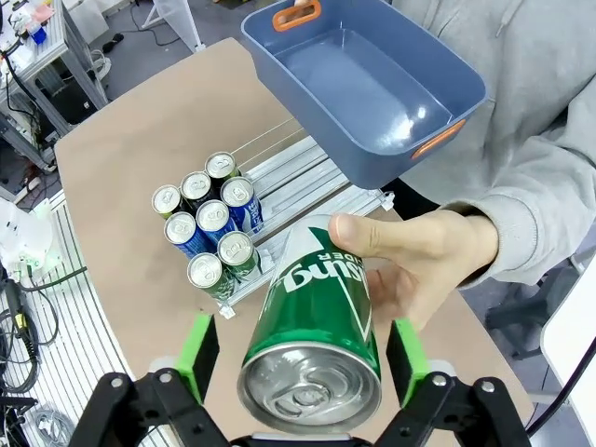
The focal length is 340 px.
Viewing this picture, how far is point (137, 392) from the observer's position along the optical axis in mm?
92

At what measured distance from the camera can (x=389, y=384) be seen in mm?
526

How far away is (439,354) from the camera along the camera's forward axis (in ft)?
1.77

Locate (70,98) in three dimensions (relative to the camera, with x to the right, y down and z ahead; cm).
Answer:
(-139.4, -82.0, 161.0)

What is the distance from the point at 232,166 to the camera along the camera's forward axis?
1.778 feet

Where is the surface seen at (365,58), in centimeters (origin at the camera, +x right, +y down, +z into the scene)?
(10.0, -25.5, 44.1)

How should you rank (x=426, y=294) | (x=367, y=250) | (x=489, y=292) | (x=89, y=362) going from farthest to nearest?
(x=489, y=292) → (x=89, y=362) → (x=426, y=294) → (x=367, y=250)

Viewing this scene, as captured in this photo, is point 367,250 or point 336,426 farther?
point 367,250

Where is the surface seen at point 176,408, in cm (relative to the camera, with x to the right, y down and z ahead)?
(-3.4, 5.0, 8.2)

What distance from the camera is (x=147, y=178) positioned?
0.68 m

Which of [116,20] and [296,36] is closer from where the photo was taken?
[296,36]

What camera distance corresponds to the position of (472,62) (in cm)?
38.9

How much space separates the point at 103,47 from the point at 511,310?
3.15m

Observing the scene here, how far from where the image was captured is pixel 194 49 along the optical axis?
6.152 feet

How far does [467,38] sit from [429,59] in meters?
0.08

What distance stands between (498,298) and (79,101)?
2564mm

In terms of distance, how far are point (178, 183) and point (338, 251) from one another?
57.7 centimetres

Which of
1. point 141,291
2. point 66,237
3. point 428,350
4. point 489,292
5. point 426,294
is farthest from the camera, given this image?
point 489,292

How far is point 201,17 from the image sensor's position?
2.17 metres

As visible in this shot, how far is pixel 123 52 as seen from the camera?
2.07 metres

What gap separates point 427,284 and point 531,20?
358mm

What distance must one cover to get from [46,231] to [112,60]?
1.97 meters

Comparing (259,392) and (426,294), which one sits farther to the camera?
(426,294)
